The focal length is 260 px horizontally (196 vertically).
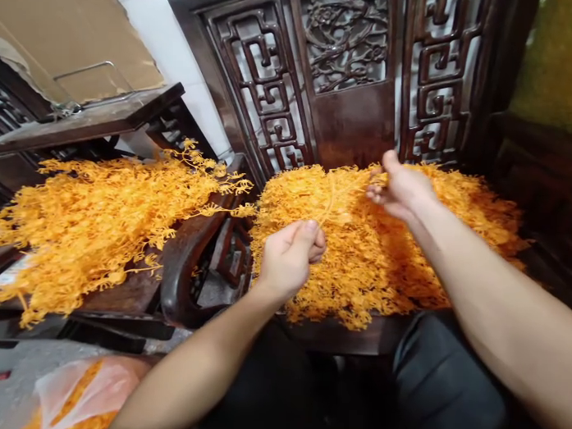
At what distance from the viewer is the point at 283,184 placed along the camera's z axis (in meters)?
0.570

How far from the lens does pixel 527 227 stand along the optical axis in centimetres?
54.0

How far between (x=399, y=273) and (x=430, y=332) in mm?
190

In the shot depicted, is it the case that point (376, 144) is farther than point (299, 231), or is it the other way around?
point (376, 144)

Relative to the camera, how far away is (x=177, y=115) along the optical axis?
1.695 ft

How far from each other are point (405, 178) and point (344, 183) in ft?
0.628

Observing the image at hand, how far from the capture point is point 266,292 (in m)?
0.278

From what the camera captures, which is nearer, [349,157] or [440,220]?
[440,220]

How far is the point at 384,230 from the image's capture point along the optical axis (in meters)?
0.492

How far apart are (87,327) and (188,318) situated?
0.518 m

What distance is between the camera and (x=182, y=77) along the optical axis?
1.886 feet

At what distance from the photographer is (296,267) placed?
270 millimetres

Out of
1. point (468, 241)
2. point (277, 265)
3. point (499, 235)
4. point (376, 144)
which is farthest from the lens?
point (376, 144)

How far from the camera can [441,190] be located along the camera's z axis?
51.0 cm

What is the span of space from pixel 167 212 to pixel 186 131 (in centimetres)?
29.4

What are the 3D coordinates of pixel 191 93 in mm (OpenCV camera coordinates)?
(-234, -395, 602)

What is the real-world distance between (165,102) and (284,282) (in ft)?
1.511

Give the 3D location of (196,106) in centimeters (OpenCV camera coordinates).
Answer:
(-23.0, -36.7, 62.7)

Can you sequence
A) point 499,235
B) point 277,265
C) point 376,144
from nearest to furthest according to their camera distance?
point 277,265
point 499,235
point 376,144

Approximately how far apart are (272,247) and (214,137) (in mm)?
573

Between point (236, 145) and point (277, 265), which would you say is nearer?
point (277, 265)

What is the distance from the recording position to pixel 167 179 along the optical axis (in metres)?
0.506

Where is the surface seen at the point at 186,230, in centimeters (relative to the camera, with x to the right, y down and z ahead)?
(-16.4, 3.5, 41.2)
